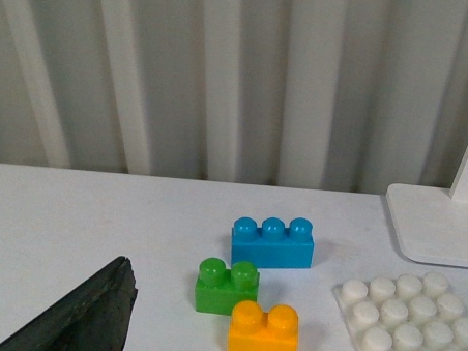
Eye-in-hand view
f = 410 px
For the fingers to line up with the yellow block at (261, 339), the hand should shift 0.9 cm left.
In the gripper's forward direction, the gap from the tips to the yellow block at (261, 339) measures 18.0 cm.
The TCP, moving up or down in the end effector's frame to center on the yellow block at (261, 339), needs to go 22.8 cm down.
